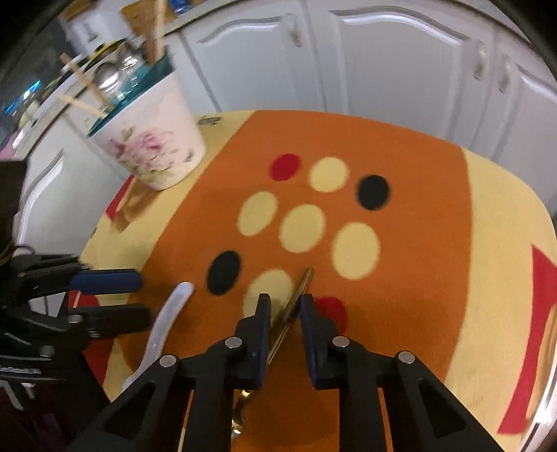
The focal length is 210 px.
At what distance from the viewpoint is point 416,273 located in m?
0.117

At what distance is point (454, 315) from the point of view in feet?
0.319

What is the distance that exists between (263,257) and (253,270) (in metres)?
0.011

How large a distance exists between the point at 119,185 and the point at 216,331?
0.648 metres

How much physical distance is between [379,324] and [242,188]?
0.154 metres

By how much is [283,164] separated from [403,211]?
0.111 meters

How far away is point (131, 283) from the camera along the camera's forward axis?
0.130 m

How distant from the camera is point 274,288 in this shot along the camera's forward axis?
13.8 centimetres

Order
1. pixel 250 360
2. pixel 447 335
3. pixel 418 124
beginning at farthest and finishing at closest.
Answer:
pixel 418 124, pixel 447 335, pixel 250 360

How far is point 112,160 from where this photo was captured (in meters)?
0.459

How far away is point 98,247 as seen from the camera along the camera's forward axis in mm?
218

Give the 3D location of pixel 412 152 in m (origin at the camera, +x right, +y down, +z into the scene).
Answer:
(0.124, -0.088, 0.160)

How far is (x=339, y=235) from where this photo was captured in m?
0.143

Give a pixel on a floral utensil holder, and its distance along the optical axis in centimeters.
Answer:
(153,149), 16.7 centimeters

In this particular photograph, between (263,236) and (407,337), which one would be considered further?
(263,236)

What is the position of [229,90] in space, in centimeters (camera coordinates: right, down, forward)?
(-18.7, -57.2, 61.8)

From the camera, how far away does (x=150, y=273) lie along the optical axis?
17.0cm

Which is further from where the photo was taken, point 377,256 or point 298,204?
point 298,204

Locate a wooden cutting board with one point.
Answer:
(139, 13)
